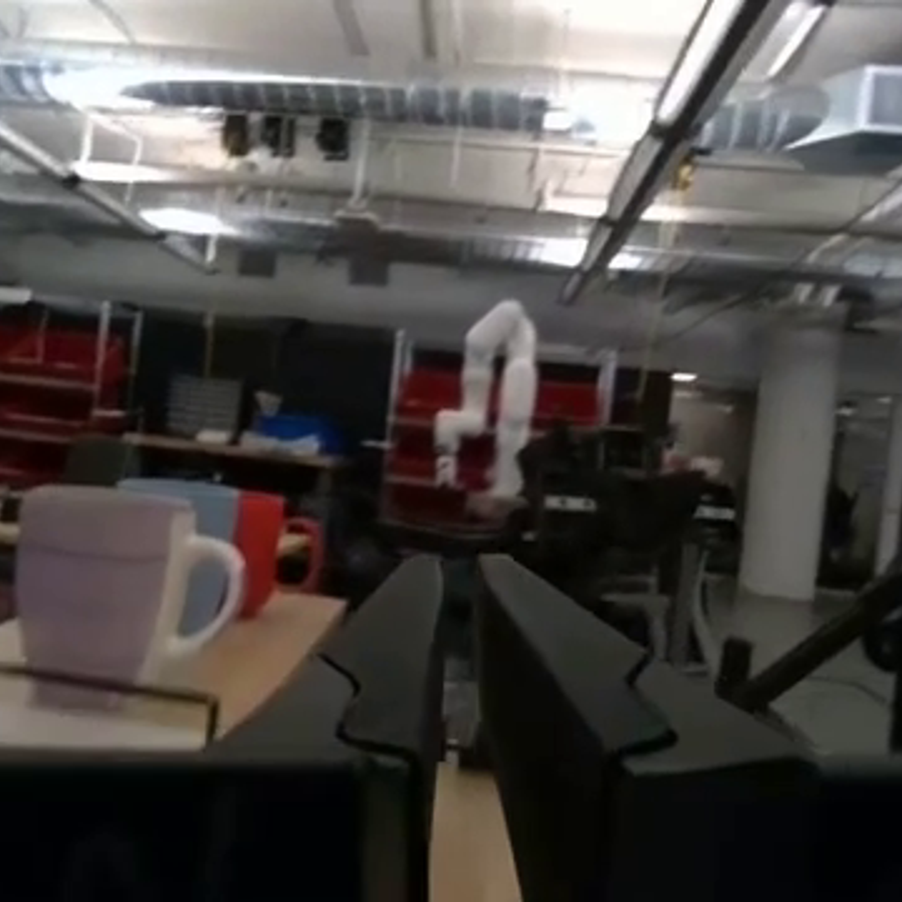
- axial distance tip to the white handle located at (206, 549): 0.279m.
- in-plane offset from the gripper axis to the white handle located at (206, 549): Left 0.110m and down 0.131m.
